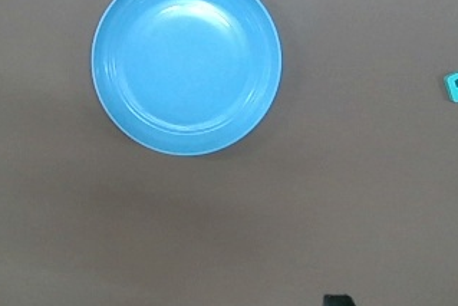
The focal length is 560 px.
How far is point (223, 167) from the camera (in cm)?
62.5
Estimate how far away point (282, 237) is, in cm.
64.1
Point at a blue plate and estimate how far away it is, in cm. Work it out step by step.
Pixel: (185, 48)
Endpoints: (92, 61), (280, 61)
Apparent span = 280 − 92 = 188 px
Physical span ≈ 19.6 cm
Depth = focal length × physical span ÷ apparent span = 560 × 19.6 ÷ 188 = 58.4 cm
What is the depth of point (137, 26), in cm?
58.7
